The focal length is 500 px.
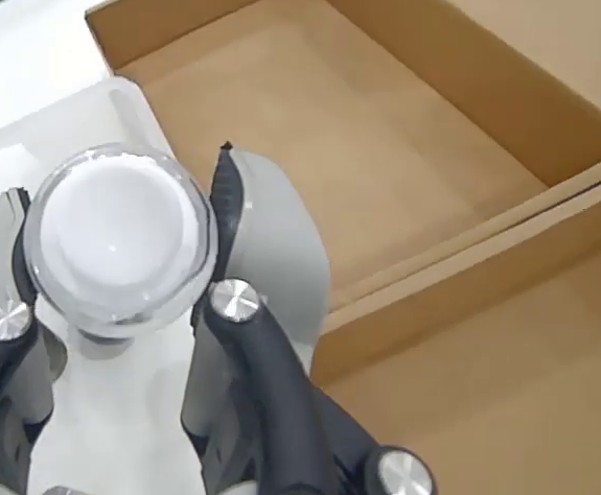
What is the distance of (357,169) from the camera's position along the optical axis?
36.7 centimetres

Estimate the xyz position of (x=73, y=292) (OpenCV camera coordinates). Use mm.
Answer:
(-43, 9, 91)

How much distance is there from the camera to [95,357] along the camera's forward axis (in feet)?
1.001

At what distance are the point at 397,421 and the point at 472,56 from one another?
22.9 centimetres

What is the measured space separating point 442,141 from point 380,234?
8.6 centimetres

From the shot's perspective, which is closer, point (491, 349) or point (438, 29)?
point (491, 349)

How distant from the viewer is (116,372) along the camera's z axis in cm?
30.1

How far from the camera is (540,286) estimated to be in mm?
323

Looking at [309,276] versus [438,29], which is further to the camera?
[438,29]

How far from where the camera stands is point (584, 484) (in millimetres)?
277

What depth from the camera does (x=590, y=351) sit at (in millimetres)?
307

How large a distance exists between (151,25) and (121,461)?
35.4 cm

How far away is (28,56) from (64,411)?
36.8 cm

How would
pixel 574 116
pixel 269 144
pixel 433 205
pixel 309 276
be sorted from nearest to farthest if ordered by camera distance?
pixel 309 276, pixel 574 116, pixel 433 205, pixel 269 144

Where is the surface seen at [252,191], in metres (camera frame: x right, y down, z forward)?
(-0.010, -0.012, 0.107)

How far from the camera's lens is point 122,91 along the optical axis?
0.932 ft

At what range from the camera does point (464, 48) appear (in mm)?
354

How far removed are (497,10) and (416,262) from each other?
0.642 feet

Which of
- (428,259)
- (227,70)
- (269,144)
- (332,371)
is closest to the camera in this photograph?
(428,259)

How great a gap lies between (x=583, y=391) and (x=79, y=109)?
314 millimetres

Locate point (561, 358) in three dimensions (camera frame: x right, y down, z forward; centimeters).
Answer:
(13.0, 5.6, 30.5)

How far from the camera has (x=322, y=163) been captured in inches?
14.58
